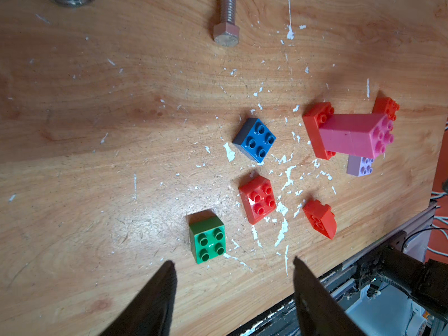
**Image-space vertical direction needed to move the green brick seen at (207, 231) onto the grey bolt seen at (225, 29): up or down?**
Up.

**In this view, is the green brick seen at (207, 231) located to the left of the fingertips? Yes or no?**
Yes.

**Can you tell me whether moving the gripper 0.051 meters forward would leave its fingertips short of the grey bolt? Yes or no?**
Yes.

